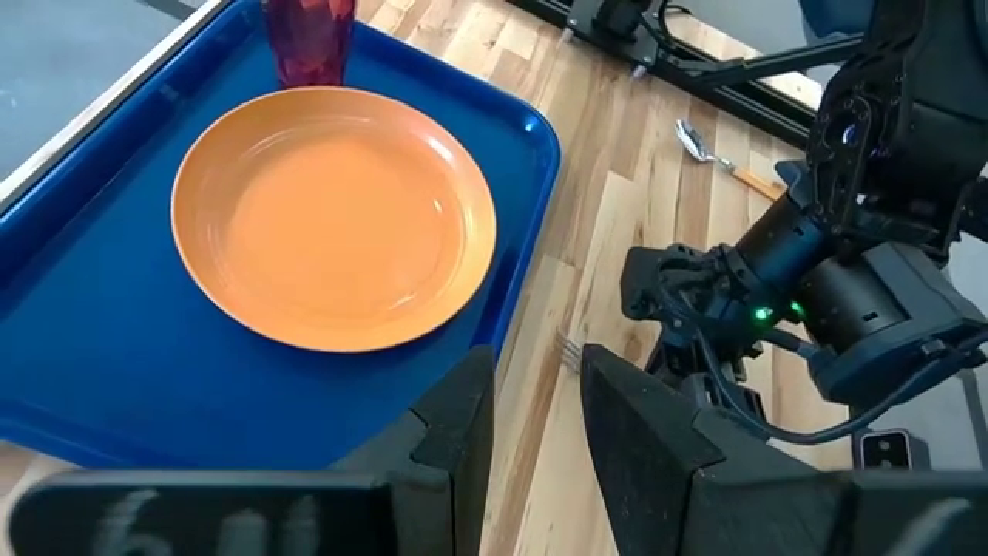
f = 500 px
Not the length, the width: how wide is the plate at pixel x=334, y=224? Tell me briefly.
I'd put it at 24.7 cm.
Given the plate at pixel x=334, y=224 and the spoon at pixel x=687, y=133, return the one farther from the camera. Tell me briefly.
The more distant is the spoon.
I want to know how far the translucent dark-red plastic cup at pixel x=317, y=53 is from the camera. Tell me briefly.
44.0 cm.
